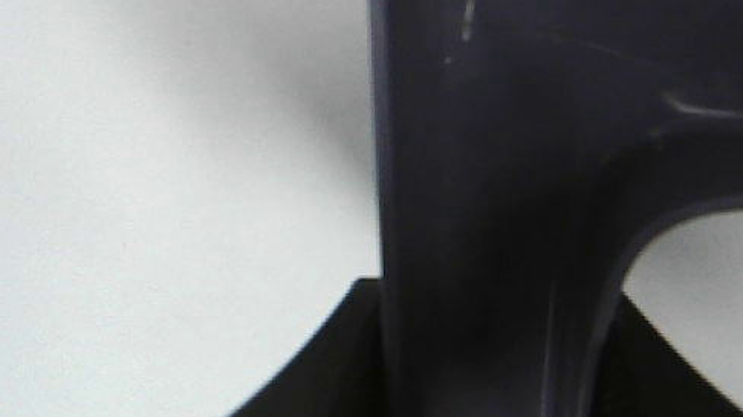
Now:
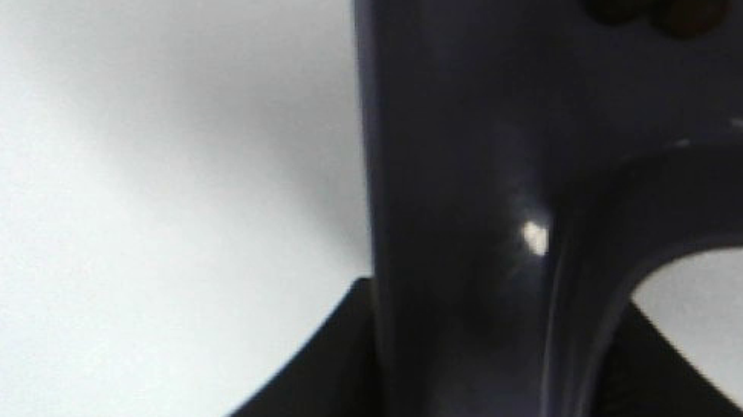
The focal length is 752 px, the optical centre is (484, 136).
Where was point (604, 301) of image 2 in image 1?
on the gripper
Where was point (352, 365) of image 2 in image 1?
on the gripper
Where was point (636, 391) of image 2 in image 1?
on the gripper
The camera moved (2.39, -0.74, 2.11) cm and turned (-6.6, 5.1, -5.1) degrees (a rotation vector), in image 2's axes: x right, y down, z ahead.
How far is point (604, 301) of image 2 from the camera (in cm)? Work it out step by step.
In image 1: it moves with the camera, so can't triangulate
Depth ≈ 10.8 cm
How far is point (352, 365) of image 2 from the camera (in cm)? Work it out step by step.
In image 1: it moves with the camera, so can't triangulate
Depth ≈ 8.9 cm
